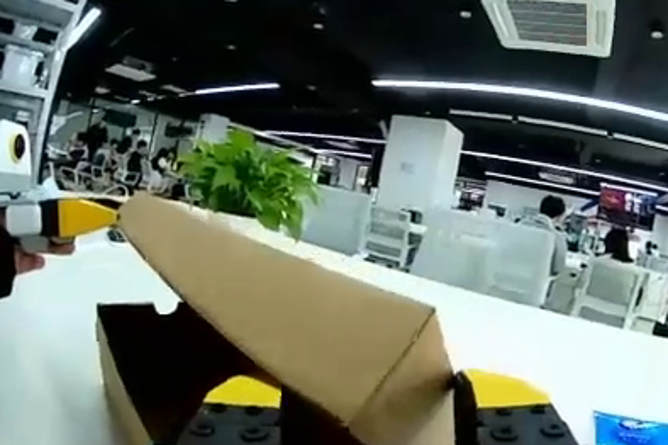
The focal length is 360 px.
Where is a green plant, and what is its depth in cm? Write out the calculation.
Position in the image: (243, 179)
Edge pixels: (233, 213), (263, 149)
Apparent size = sqrt((263 - 233)^2 + (213 - 149)^2) = 71 px
Physical size ≈ 16.7 cm
Distance from the camera = focal length * physical size / apparent size = 360 * 16.7 / 71 = 84.7 cm
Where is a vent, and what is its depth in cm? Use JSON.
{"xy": [551, 17], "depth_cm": 199.9}
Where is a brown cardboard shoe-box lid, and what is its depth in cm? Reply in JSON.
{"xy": [356, 357], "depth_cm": 8.5}
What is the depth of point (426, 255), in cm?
123.4
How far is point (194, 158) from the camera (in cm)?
81.5
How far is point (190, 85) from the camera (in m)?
4.991
